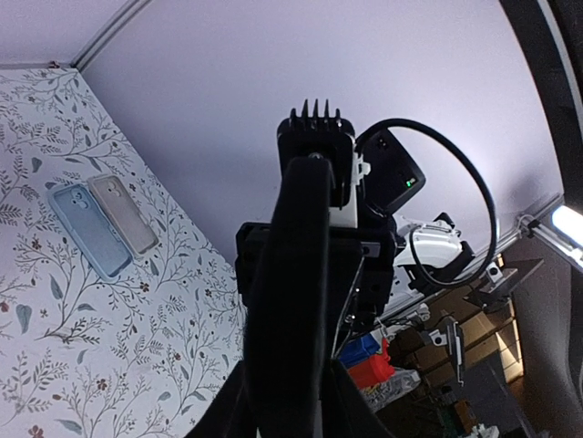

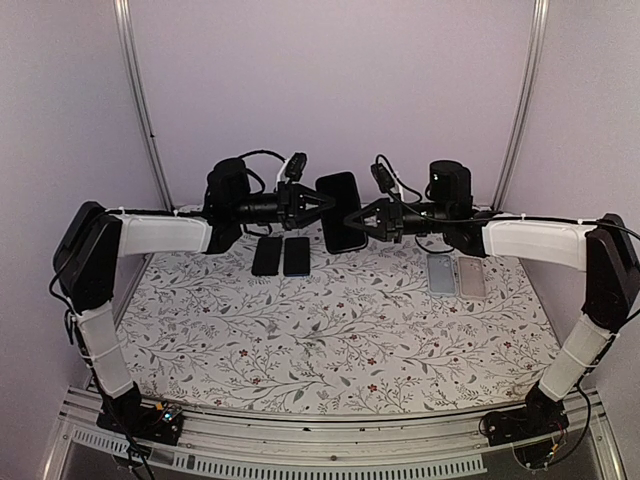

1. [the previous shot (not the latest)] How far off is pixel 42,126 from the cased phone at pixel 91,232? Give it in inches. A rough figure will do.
8
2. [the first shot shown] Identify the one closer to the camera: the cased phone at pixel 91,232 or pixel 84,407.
pixel 84,407
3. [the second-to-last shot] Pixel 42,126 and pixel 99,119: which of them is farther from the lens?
pixel 99,119
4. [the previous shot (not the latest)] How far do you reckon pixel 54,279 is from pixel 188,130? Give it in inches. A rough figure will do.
17
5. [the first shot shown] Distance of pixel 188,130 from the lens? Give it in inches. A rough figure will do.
25
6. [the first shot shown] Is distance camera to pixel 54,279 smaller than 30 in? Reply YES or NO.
YES.
